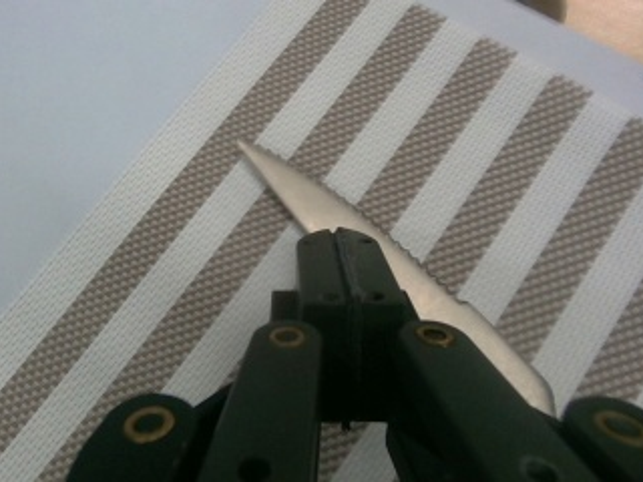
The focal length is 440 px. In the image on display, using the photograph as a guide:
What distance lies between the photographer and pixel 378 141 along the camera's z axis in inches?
4.80

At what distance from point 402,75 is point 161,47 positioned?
7.4 cm

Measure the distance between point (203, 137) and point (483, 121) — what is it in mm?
78

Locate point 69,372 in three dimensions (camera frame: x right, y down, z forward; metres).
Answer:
(-0.065, 0.034, 0.108)

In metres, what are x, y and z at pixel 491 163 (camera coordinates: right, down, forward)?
(0.045, -0.021, 0.120)

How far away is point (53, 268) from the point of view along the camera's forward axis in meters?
0.114

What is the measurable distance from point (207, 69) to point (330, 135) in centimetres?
4.3

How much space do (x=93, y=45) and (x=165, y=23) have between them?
0.024m

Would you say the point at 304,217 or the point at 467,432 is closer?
the point at 467,432

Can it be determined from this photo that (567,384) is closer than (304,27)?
Yes

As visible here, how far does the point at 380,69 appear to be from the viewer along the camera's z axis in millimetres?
128

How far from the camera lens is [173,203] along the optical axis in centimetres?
11.8

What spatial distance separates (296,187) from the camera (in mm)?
116

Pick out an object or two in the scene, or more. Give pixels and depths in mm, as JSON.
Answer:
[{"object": "serrated knife", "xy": [320, 205], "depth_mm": 110}, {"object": "striped placemat", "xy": [491, 181], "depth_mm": 119}]

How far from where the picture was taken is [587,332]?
0.357 feet

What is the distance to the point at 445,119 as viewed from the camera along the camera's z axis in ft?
0.405

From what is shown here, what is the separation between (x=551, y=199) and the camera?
0.117 metres
